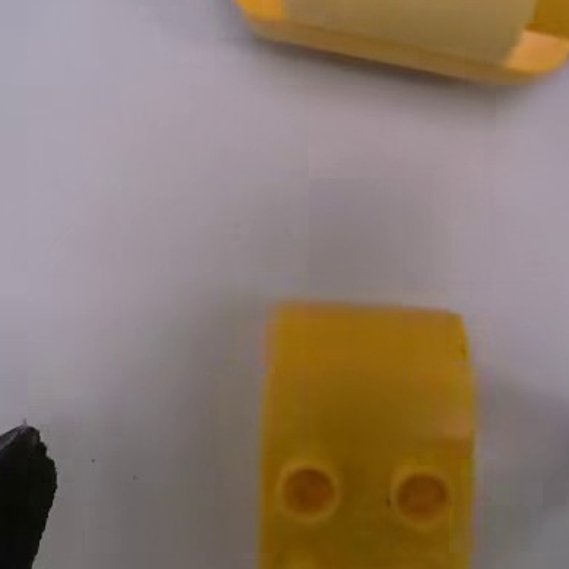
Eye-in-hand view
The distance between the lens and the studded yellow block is 8 centimeters.
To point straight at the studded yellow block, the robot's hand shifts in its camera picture up.
